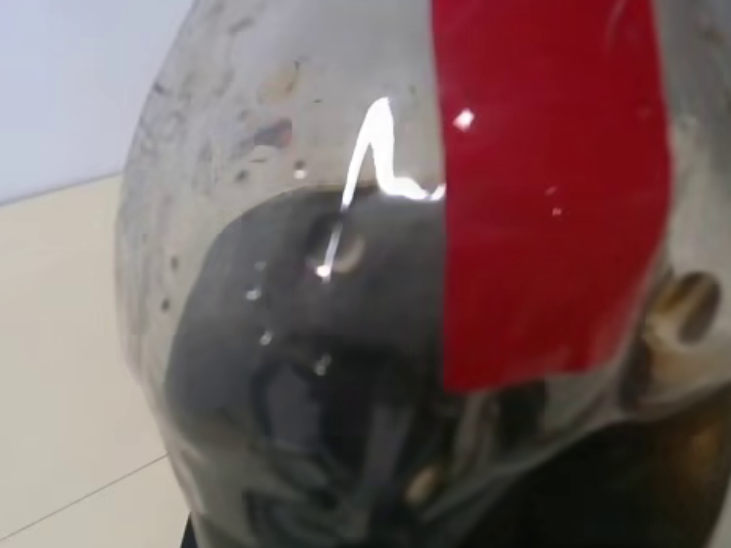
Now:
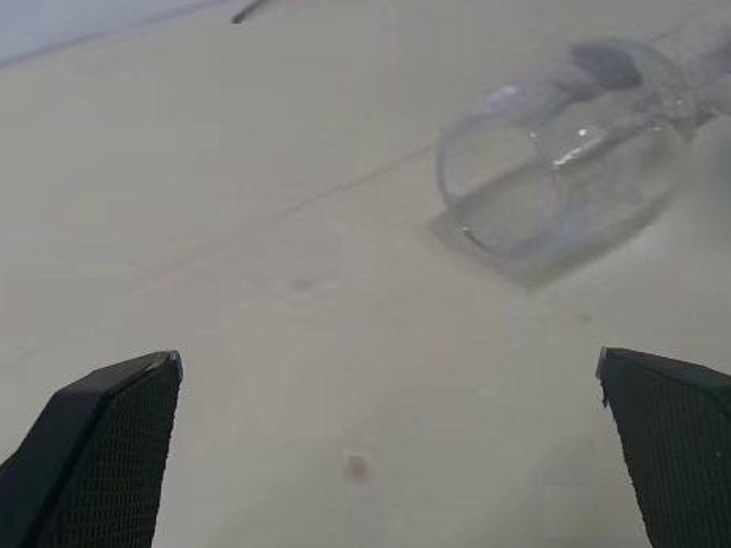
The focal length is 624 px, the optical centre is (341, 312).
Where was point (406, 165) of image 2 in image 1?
hidden
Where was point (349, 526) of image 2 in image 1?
out of view
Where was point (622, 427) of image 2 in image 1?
on the gripper
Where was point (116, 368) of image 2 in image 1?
on the gripper
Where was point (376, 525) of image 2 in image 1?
out of view
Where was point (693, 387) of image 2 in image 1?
on the gripper
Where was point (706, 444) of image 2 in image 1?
on the gripper
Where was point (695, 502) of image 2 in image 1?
on the gripper
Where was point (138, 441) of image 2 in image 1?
on the gripper
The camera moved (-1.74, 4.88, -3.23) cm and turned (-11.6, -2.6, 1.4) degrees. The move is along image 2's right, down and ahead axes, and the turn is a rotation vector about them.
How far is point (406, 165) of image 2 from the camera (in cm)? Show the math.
Same point in image 1: hidden, so can't triangulate
Depth by eye ≈ 30.6 cm
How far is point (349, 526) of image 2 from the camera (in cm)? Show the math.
Same point in image 1: out of view, so can't triangulate
Depth by eye ≈ 16.0 cm
